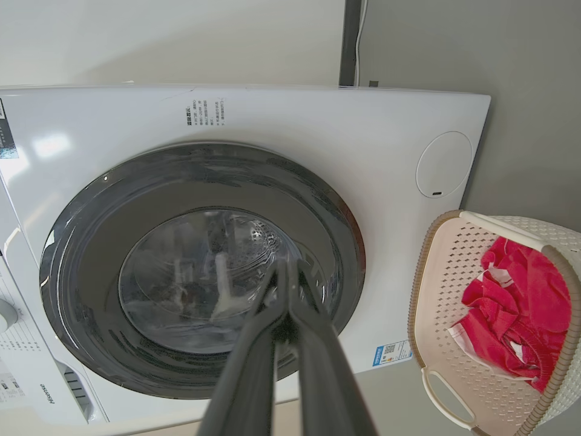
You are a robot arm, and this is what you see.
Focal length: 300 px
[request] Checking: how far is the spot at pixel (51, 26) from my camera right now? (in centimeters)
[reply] 72.2 centimeters
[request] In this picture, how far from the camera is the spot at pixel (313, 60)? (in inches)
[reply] 35.3 inches
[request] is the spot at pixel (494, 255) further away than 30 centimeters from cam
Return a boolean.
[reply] true
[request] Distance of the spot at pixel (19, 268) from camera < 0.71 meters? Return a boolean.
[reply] true
